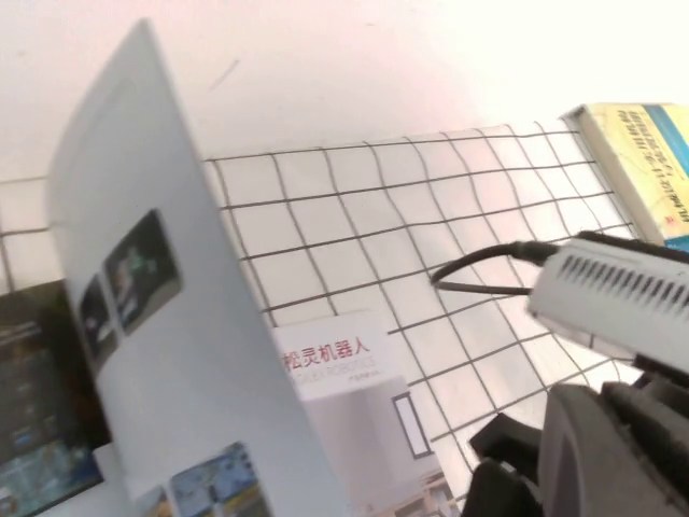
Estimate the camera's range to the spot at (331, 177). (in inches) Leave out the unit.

21.2

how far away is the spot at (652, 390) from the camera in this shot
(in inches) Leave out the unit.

7.8

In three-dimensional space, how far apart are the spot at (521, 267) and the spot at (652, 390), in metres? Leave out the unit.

0.393

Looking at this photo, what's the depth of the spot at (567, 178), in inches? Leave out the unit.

27.2

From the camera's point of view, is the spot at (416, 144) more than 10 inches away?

Yep

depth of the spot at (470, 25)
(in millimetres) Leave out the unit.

495

